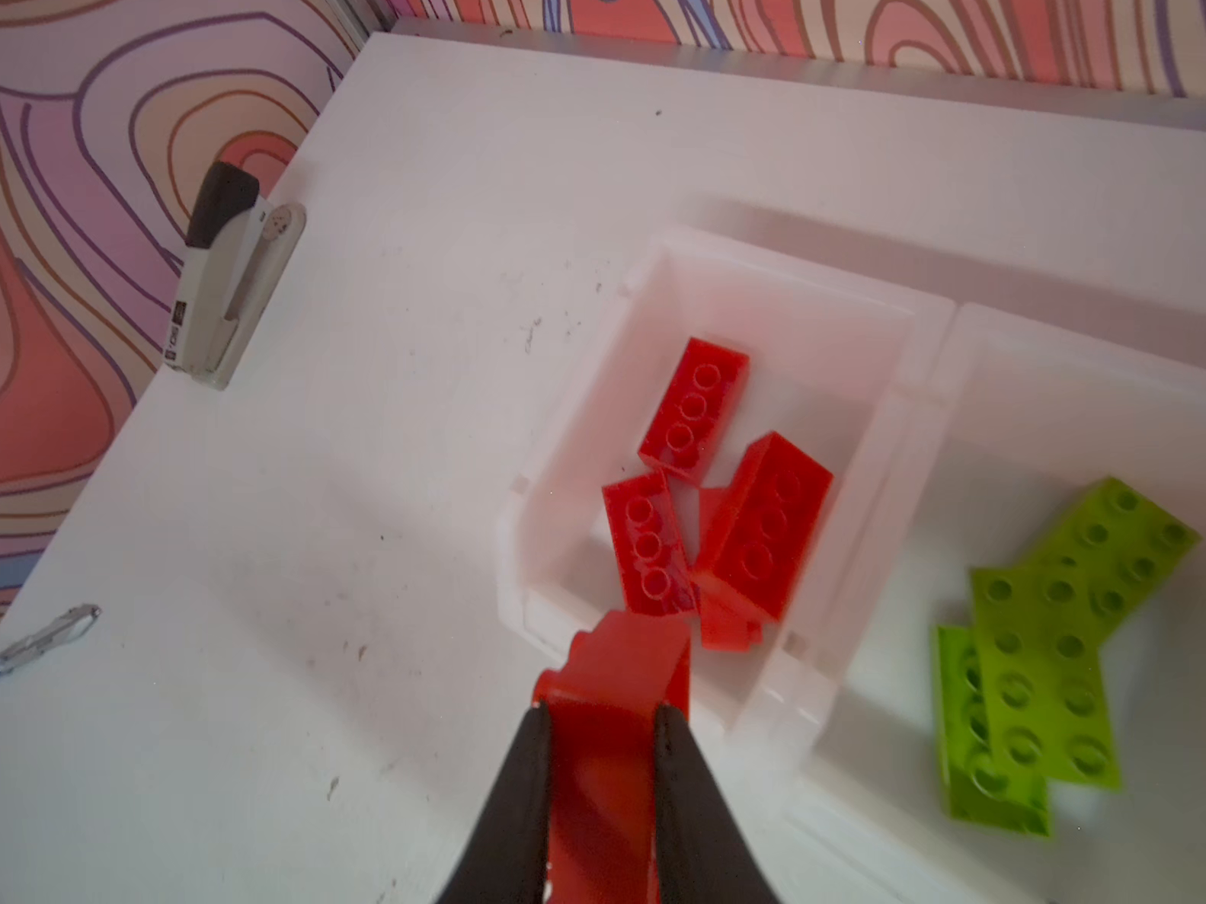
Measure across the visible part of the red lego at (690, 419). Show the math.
Real size ~ 6.5 cm
Edge pixels: (667, 471), (724, 348)
Size in the image = sqrt((724 - 667)**2 + (471 - 348)**2) = 136 px
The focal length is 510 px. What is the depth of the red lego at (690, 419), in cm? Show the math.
Distance from the camera = focal length * real size / size in the image = 510 * 6.5 / 136 = 24.4 cm
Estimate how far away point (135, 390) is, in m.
0.461
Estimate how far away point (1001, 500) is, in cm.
22.0
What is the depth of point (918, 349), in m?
0.176
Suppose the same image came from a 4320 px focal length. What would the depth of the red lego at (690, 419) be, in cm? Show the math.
Distance from the camera = focal length * real size / size in the image = 4320 * 6.5 / 136 = 206.5 cm
